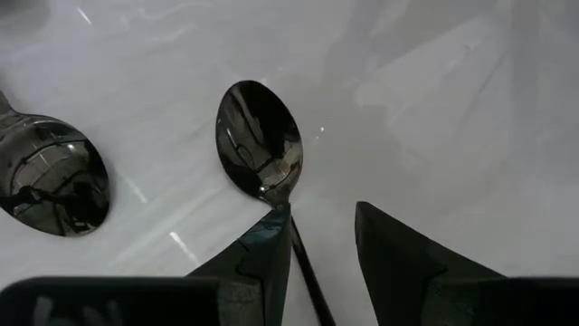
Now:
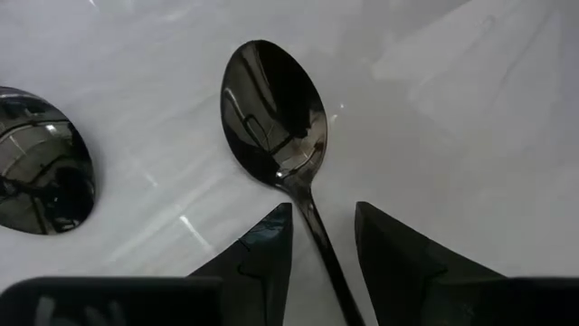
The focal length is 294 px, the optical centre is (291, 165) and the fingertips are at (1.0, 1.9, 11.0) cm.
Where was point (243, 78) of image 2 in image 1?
[234, 112]
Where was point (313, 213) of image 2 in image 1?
[291, 222]
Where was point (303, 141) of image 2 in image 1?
[282, 162]
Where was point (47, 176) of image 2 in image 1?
[68, 187]
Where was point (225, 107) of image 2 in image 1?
[220, 134]
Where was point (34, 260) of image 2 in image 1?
[55, 257]
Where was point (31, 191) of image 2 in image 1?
[54, 199]
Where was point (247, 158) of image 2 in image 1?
[236, 175]
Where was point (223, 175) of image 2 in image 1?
[215, 189]
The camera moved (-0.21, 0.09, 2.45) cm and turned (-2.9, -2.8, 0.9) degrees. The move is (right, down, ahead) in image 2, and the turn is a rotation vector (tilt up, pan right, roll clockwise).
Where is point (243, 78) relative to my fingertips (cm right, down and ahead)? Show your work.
Same point in image 1: (234, 112)
Lens distortion: small
Without the rotation = (234, 112) rotated by (2.9, 2.8, -0.9) degrees = (247, 98)
Shift in y = 98 - 78 = 20 px
Pixels from centre = 98 - 165 = -67 px
Depth = (focal length × move down - pixels from centre × move ahead) / shift = (294 × 0.09 - (-67) × 2.45) / 20 = (26.46 - (-164.15)) / 20 = 190.61 / 20 = 9.5 cm
Right of the camera = (x - centre x) × depth / focal length = (243 - 291) × 9.5 / 294 = -1.6 cm
Down from the camera = (y - centre y) × depth / focal length = (78 - 165) × 9.5 / 294 = -2.8 cm
Offset = (right, down, depth) - fingertips = (-1.6, -2.8, 9.5) - (1.0, 1.9, 11.0) = (-2.6, -4.7, -1.5) cm
Between the fingers? no
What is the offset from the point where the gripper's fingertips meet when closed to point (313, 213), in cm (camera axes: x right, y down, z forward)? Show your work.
Same point in image 1: (291, 222)
Lens distortion: small
Without the rotation = (291, 222) rotated by (2.9, 2.8, -0.9) degrees = (306, 207)
Shift in x = 306 - 313 = -7 px, too small to triangulate
Depth ≈ 10.8 cm
Right of the camera = (x - centre x) × depth / focal length = (313 - 291) × 10.8 / 294 = 0.8 cm
Down from the camera = (y - centre y) × depth / focal length = (213 - 165) × 10.8 / 294 = 1.8 cm
Offset = (right, down, depth) - fingertips = (0.8, 1.8, 10.8) - (1.0, 1.9, 11.0) = (-0.2, -0.1, -0.2) cm
Between the fingers? yes
